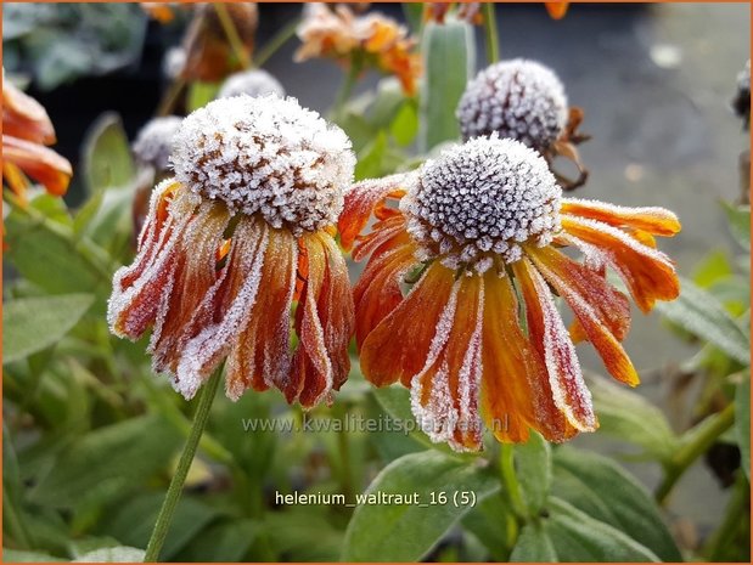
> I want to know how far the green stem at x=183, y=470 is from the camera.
16.5 cm, roughly.
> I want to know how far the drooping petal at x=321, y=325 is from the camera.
17.0 cm, roughly.
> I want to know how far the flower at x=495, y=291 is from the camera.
17.6 cm, roughly.
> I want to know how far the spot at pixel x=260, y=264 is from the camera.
16.6 cm, roughly.
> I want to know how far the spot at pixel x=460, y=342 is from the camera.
17.2 cm, roughly.
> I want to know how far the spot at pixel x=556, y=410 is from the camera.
16.8 cm, roughly.
